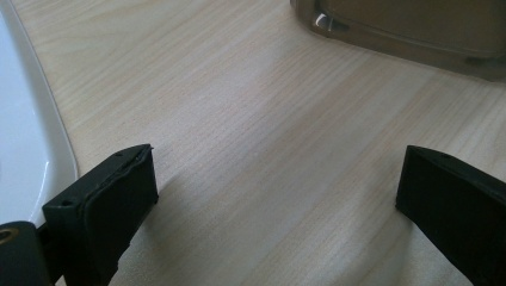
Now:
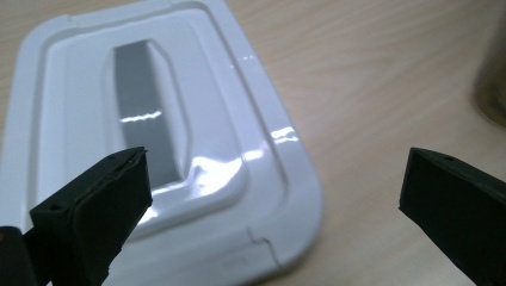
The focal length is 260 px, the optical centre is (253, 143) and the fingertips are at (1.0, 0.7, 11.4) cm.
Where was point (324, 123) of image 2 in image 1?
[100, 79]
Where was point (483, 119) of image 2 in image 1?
[307, 33]
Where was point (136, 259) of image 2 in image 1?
out of view
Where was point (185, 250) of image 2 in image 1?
out of view
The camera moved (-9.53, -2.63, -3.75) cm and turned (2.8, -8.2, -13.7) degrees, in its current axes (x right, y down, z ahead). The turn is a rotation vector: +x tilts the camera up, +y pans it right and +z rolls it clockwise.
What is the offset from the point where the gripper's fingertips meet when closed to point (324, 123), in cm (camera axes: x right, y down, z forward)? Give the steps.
In image 1: (100, 79)
Lens distortion: small
Corrected for the turn = (100, 79) rotated by (-2.8, 8.2, 13.7) degrees = (164, 68)
Shift in x = 164 - 324 = -160 px
Pixels from centre = 164 - 253 = -89 px
Depth = (focal length * move right - pixels from centre * move ahead) / shift = (260 * (-9.53) - (-89) * (-3.75)) / (-160) = (-2477.8 - 333.75) / (-160) = -2811.55 / (-160) = 17.6 cm
Right of the camera = (x - centre x) * depth / focal length = (324 - 253) * 17.6 / 260 = 4.8 cm
Down from the camera = (y - centre y) * depth / focal length = (123 - 143) * 17.6 / 260 = -1.4 cm
From the fingertips = (right, down, depth) - fingertips = (4.8, -1.4, 17.6) - (1.0, 0.7, 11.4) = (3.8, -2.1, 6.2) cm
Would the fingertips close on that exact spot? no
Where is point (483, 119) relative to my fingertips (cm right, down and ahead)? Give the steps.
In image 1: (307, 33)
Lens distortion: small
Corrected for the turn = (307, 33) rotated by (-2.8, 8.2, 13.7) degrees = (370, 63)
Shift in x = 370 - 483 = -113 px
Pixels from centre = 370 - 253 = 117 px
Depth = (focal length * move right - pixels from centre * move ahead) / shift = (260 * (-9.53) - 117 * (-3.75)) / (-113) = (-2477.8 - (-438.75)) / (-113) = -2039.05 / (-113) = 18.0 cm
Right of the camera ~ 16.2 cm
Down from the camera ~ -1.7 cm
From the fingertips = (right, down, depth) - fingertips = (16.2, -1.7, 18.0) - (1.0, 0.7, 11.4) = (15.2, -2.4, 6.6) cm
Would the fingertips close on that exact spot? no
